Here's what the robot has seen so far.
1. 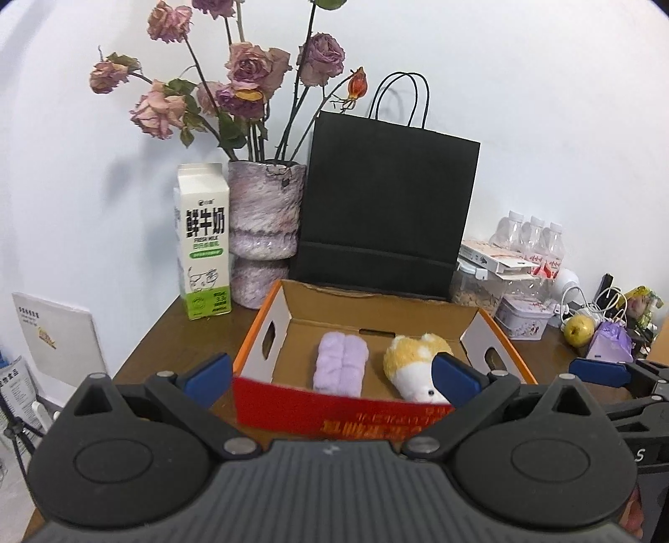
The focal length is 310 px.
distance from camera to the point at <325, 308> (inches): 18.5
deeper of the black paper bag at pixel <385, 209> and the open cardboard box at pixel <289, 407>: black paper bag
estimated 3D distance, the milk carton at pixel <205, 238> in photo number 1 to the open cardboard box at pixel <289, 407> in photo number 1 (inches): 10.5
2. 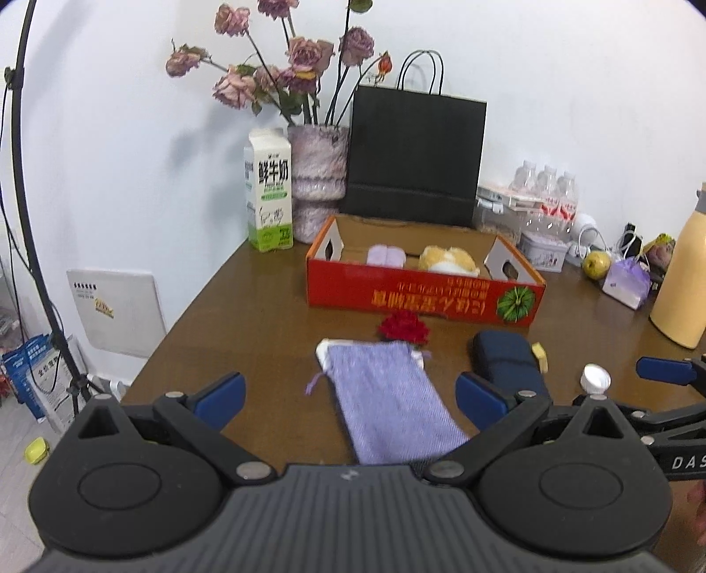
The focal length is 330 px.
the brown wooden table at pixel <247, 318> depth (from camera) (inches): 16.0
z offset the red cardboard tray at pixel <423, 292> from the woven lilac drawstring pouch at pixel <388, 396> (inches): 5.0
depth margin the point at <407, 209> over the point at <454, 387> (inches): 11.7
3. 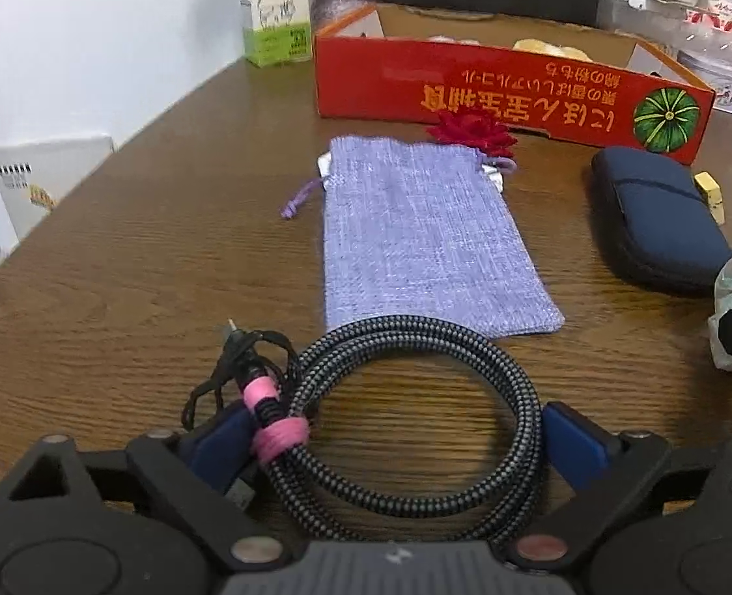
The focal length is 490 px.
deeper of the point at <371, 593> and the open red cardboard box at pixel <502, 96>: open red cardboard box at pixel <502, 96>
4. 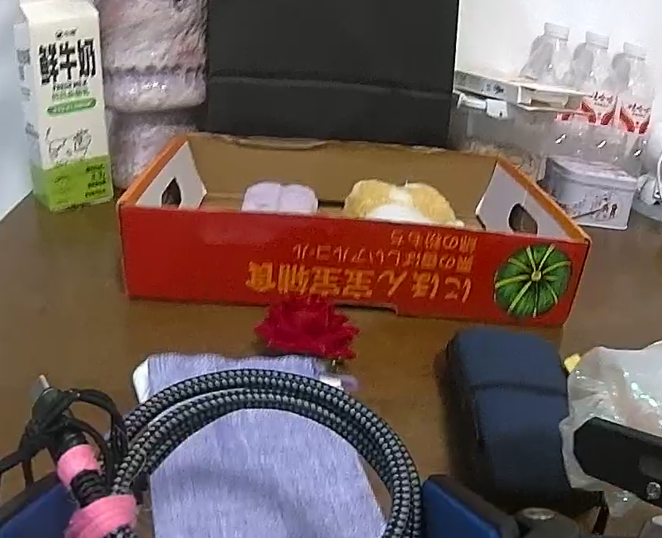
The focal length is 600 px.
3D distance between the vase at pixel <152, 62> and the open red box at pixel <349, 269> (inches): 12.4
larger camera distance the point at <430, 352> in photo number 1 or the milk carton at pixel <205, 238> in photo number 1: milk carton at pixel <205, 238> in photo number 1
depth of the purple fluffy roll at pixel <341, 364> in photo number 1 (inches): 13.2
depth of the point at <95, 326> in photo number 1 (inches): 25.5
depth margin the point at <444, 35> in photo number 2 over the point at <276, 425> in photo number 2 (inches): 10.3
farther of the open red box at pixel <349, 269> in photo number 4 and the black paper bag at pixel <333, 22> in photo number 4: black paper bag
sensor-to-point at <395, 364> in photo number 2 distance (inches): 12.4
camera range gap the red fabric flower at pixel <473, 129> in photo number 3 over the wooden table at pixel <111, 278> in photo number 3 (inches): 2.6
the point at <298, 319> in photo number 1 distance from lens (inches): 18.8
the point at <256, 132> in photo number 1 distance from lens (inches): 15.2
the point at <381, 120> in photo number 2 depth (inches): 21.3
